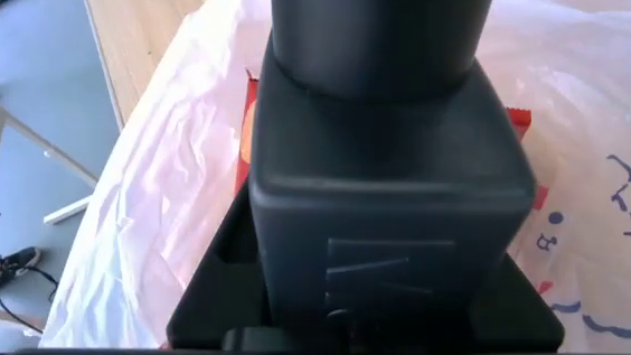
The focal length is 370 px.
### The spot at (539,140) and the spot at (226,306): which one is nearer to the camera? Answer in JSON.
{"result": "spot at (226,306)"}

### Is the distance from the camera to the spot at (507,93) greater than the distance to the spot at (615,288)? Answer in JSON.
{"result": true}

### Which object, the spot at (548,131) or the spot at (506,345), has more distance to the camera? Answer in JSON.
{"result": "spot at (548,131)"}

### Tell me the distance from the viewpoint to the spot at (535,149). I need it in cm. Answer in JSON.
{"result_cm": 19.3}

